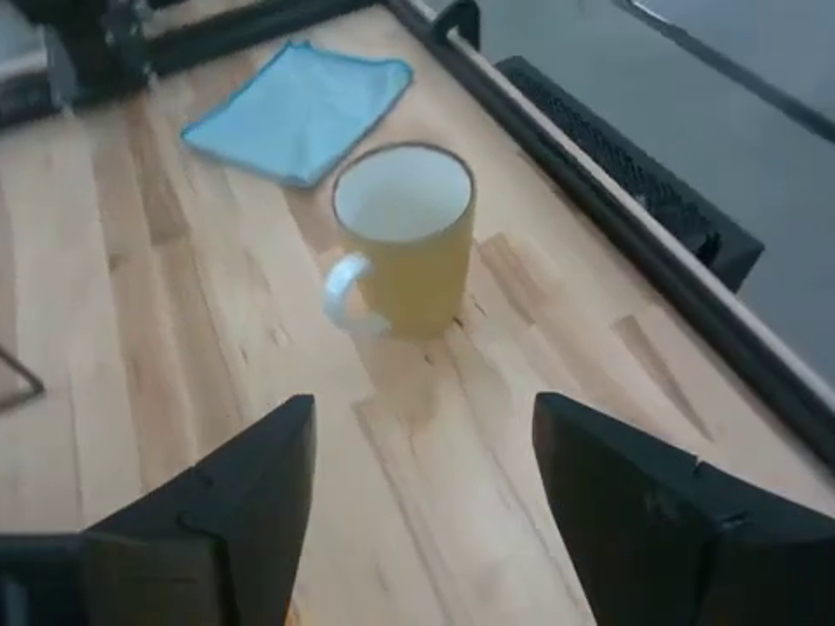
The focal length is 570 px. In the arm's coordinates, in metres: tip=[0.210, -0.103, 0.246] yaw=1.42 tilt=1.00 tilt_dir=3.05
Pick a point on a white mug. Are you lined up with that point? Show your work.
White mug: pixel (421, 261)
Going straight down, the gripper lands at: (428, 620)
Error right in the image ~ 0.007 m
Error up in the image ~ 0.183 m
Image right, in the arm's axes = (cos(yaw), sin(yaw)) = (cos(1.42), sin(1.42)) = (0.150, 0.989)
Image up, in the arm's axes = (-sin(yaw), cos(yaw)) = (-0.989, 0.150)
Move = error right * image right + error up * image up = 0.007 * (0.150, 0.989) + 0.183 * (-0.989, 0.150) = (-0.180, 0.034) m
Target = tip + move = (0.210, -0.103) + (-0.180, 0.034) = (0.030, -0.069) m
Distance to move = sqrt((-0.180)**2 + 0.034**2) = 0.183 m
Lined up (within 0.02 m)? 0.183 >= 0.02, so no
